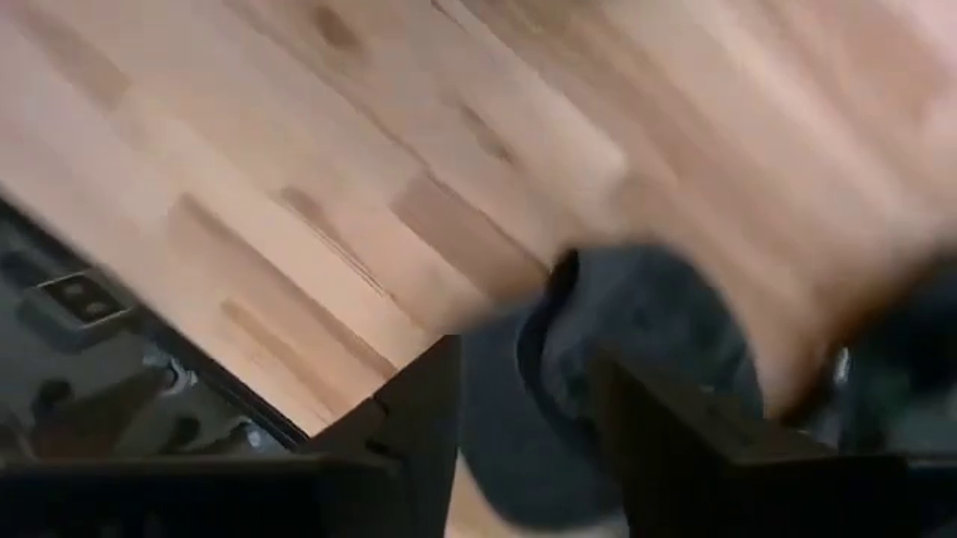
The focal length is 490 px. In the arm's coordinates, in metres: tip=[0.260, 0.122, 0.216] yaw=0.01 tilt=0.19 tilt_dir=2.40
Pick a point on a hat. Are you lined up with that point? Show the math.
Hat: pixel (658, 336)
Where the gripper would land: (551, 223)
Offset right in the image ≈ 0.074 m
Offset up in the image ≈ -0.076 m
Image right, in the arm's axes = (cos(yaw), sin(yaw)) = (cos(0.01), sin(0.01)) = (1.000, 0.010)
Image up, in the arm's axes = (-sin(yaw), cos(yaw)) = (-0.010, 1.000)
Move = offset right × image right + offset up × image up = 0.074 × (1.000, 0.010) + (-0.076) × (-0.010, 1.000) = (0.075, -0.075) m
Goal = tip + move = (0.260, 0.122) + (0.075, -0.075) = (0.335, 0.047) m
Length of the move = √(0.075² + (-0.075)²) = 0.106 m
Lined up (within 0.02 m)? 0.106 ≥ 0.02, so no
